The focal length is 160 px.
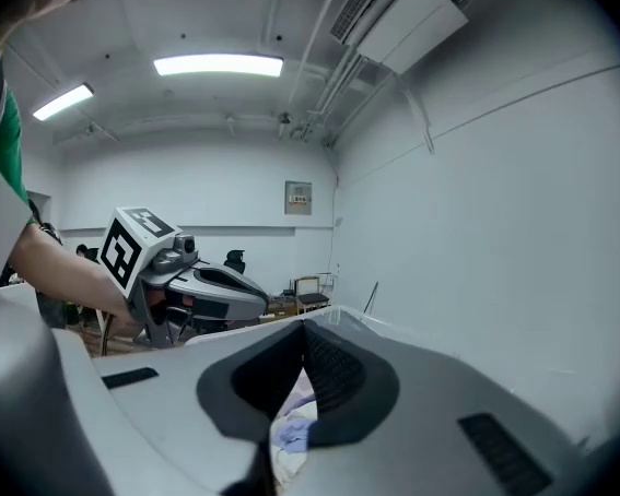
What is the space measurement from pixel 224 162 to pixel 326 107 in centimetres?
169.5

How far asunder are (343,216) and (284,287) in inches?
59.26

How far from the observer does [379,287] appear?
186.1cm

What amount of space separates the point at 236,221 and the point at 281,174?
3.368ft

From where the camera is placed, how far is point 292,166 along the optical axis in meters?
2.522

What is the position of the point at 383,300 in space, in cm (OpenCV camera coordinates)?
(85.3, 62.2, 180.7)

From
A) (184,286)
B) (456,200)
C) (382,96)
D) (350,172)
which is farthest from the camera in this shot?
(350,172)

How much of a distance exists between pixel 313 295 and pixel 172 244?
2.378 m

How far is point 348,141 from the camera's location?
2295mm

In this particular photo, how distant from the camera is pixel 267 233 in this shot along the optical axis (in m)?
2.543

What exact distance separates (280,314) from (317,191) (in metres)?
2.045

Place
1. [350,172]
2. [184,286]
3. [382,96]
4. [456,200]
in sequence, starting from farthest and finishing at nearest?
1. [350,172]
2. [382,96]
3. [456,200]
4. [184,286]

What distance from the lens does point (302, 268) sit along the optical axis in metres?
2.711

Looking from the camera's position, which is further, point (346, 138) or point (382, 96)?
point (346, 138)

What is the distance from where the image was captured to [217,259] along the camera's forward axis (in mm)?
2329

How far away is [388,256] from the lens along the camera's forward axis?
5.673 feet

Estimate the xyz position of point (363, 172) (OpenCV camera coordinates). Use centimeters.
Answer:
(72.6, -101.8, 204.5)

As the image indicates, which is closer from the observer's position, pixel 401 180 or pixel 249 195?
pixel 401 180

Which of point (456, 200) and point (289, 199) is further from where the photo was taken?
point (289, 199)

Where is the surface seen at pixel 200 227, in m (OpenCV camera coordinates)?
(-1.659, -0.297, 2.220)

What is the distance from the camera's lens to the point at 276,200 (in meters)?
2.484

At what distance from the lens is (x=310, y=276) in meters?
2.543

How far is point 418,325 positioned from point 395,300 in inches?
13.84
